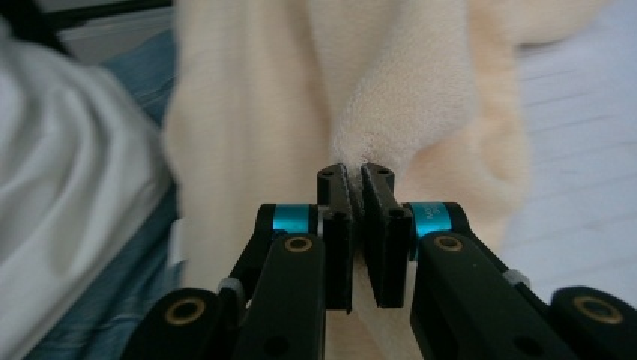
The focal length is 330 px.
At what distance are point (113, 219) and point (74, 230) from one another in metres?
0.023

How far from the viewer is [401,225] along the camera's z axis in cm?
8.0

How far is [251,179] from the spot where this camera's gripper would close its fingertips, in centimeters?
8.0

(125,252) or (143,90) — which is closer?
(125,252)

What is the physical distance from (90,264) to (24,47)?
0.210m

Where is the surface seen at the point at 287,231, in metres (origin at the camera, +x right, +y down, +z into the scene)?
(-0.008, 0.014, 0.086)

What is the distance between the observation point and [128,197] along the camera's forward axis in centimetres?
23.7

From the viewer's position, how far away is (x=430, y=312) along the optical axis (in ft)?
0.226

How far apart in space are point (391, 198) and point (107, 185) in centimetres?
22.1

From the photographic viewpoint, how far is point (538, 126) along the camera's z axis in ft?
0.633

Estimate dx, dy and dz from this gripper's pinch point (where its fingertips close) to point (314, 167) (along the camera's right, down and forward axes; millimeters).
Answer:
(-11, -13, 67)

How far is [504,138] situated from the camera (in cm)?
18.9

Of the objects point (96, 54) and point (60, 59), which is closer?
point (60, 59)

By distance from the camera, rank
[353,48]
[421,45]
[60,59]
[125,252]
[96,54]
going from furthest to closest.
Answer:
[96,54] → [60,59] → [125,252] → [353,48] → [421,45]

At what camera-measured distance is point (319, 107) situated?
19.0 centimetres

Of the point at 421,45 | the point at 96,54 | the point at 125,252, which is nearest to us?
the point at 421,45

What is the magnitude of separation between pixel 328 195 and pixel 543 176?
0.141 m

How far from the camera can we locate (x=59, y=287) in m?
0.190

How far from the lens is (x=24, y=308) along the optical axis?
0.180m

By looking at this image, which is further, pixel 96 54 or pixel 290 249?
pixel 96 54

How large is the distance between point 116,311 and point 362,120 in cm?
20.9

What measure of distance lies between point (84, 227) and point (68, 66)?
6.22 inches

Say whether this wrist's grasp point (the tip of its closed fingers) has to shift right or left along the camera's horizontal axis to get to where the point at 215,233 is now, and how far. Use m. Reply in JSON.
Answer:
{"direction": "left", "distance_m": 0.062}

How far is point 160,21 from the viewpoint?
3.699ft

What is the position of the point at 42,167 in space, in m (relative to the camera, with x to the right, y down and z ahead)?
(-0.177, -0.008, 0.209)

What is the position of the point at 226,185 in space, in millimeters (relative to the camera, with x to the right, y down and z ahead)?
(-51, 3, 181)

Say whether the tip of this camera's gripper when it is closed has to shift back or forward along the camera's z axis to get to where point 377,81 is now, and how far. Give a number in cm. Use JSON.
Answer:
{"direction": "forward", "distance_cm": 3.6}
